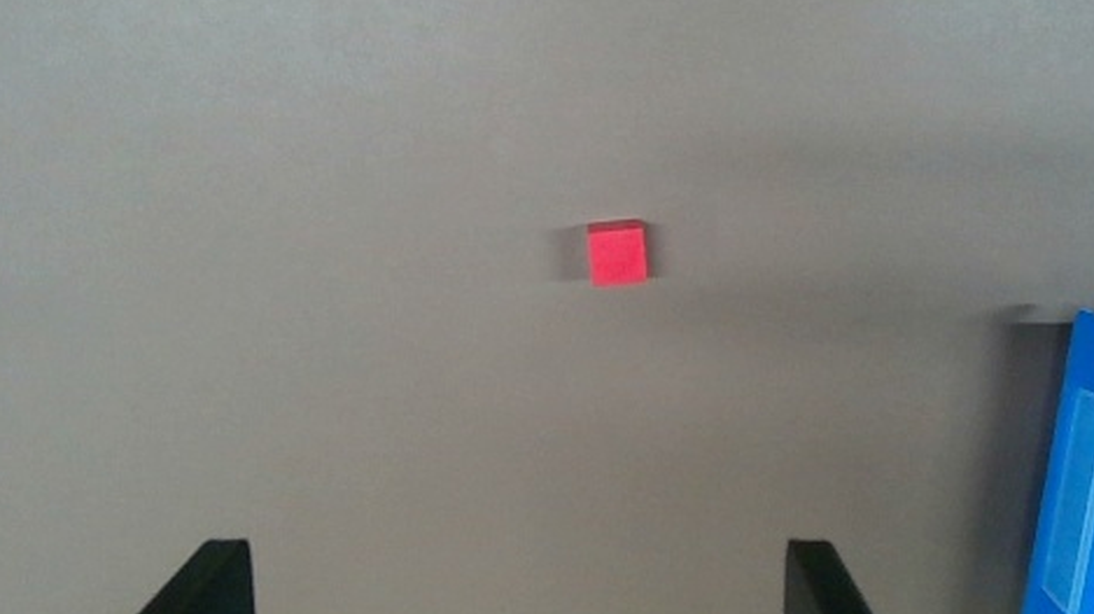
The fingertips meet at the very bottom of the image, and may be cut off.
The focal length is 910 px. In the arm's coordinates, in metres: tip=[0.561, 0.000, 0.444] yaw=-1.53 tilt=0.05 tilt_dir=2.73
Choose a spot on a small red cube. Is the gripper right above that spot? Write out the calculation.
Small red cube: at (614, 241)
Going straight down, the gripper lands at: (579, 261)
Gap right in the picture ≈ 0.024 m
Gap up in the picture ≈ 0.015 m
Picture right, in the arm's axes = (cos(yaw), sin(yaw)) = (cos(-1.53), sin(-1.53)) = (0.041, -0.999)
Picture up, in the arm's axes = (-sin(yaw), cos(yaw)) = (0.999, 0.041)
Move = gap right × picture right + gap up × picture up = 0.024 × (0.041, -0.999) + 0.015 × (0.999, 0.041) = (0.016, -0.023) m
Goal = tip + move = (0.561, 0.000) + (0.016, -0.023) = (0.577, -0.023) m
Length of the move = √(0.016² + (-0.023)²) = 0.028 m
Lined up (within 0.02 m)? 0.028 ≥ 0.02, so no
